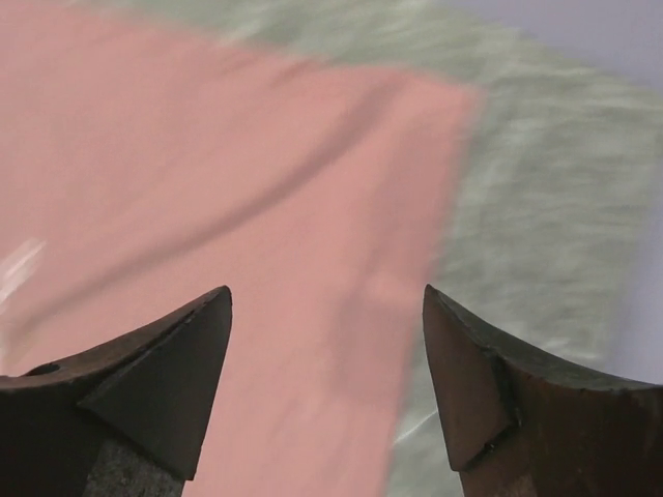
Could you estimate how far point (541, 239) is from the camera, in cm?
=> About 31.8 cm.
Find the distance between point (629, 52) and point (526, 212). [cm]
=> Roughly 15.3 cm.
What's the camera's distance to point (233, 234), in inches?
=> The camera is 11.3 in from point (233, 234).
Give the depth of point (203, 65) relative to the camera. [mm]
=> Looks like 281 mm.
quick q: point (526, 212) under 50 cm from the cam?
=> yep
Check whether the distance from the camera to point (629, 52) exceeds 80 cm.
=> nope
